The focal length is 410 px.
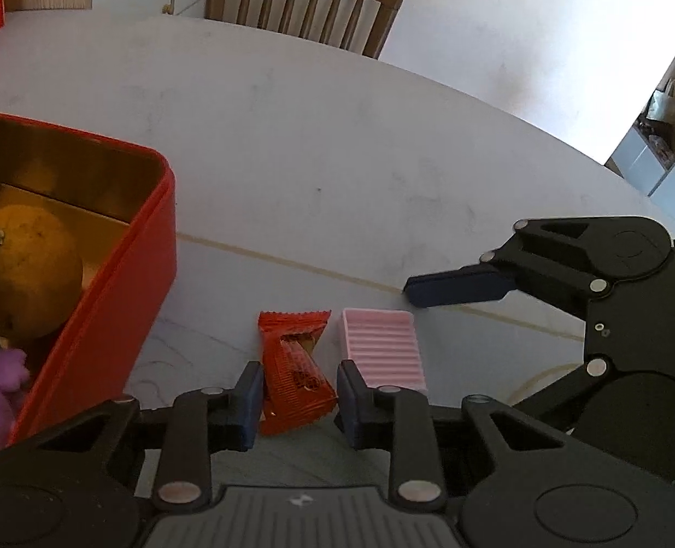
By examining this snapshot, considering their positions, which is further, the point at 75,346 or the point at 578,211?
the point at 578,211

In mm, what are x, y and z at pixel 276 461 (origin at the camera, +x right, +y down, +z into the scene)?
(-23, 76, 152)

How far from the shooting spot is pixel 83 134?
0.144 metres

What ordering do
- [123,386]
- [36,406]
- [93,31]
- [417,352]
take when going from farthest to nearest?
[93,31] > [417,352] > [123,386] > [36,406]

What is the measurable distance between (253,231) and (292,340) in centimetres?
8.1

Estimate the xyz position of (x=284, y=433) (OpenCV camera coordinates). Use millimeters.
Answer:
(-21, 66, 160)

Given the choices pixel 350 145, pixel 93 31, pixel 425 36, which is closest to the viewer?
pixel 350 145

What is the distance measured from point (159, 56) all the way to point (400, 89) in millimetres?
234

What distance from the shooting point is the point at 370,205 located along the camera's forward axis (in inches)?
10.19

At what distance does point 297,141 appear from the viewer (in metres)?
0.278

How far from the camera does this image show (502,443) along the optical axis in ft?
0.242

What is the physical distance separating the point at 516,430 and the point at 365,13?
0.976 metres

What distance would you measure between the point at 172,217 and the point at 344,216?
11.4cm

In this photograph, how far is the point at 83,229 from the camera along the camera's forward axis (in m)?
0.181

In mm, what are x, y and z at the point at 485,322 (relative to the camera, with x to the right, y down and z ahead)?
(87, 28, 229)

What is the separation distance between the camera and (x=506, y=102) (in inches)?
40.92

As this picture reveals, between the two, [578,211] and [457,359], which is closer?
[457,359]

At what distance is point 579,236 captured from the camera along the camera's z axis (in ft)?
0.558

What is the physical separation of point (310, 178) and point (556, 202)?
0.239m

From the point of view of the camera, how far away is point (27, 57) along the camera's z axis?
0.273 metres

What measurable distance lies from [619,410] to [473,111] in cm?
37.6

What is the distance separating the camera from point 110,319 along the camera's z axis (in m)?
0.120

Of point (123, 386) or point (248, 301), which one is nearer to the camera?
point (123, 386)
